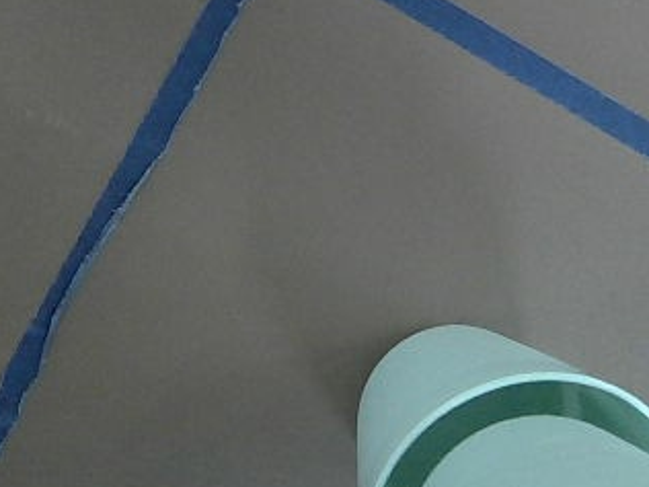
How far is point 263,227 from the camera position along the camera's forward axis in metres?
0.274

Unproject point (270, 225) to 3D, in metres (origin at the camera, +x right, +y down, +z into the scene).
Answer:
(-0.015, -0.005, 0.274)

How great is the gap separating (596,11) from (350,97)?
0.251ft

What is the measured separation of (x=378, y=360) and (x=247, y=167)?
0.069 m

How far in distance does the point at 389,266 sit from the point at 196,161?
63 millimetres

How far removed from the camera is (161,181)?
269mm

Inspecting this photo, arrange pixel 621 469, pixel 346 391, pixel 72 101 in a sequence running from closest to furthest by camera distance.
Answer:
1. pixel 621 469
2. pixel 72 101
3. pixel 346 391

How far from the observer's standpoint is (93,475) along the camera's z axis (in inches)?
11.05

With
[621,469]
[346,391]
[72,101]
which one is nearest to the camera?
[621,469]

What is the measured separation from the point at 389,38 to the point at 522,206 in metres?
0.063

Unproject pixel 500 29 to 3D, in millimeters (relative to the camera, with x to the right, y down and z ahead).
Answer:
(51, -62, 271)

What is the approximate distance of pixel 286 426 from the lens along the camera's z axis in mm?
284

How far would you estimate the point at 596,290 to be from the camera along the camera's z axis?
287 mm

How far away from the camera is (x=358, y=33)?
26.8 centimetres

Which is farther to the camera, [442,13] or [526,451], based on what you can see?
[442,13]

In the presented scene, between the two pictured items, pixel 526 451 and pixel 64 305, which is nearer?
pixel 526 451

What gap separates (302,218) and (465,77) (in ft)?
0.204

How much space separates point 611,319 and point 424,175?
7.3 cm

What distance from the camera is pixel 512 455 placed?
179 mm

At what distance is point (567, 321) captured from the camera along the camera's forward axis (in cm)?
28.7

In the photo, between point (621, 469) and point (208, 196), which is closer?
point (621, 469)

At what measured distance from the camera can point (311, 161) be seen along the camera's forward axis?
272 millimetres

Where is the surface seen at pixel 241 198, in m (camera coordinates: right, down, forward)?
(-0.024, -0.013, 0.272)
